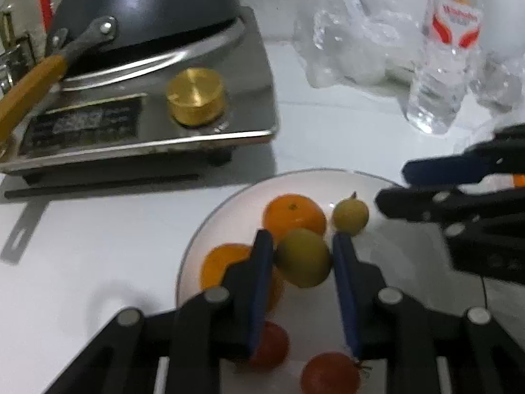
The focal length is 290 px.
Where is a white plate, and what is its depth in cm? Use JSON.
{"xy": [410, 254], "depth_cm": 18.7}
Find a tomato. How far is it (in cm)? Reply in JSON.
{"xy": [330, 377], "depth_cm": 10.8}
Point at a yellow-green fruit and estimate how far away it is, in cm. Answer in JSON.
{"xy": [303, 260], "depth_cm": 11.3}
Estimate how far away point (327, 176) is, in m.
0.21
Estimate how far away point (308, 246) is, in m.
0.12
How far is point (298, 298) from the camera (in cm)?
16.3
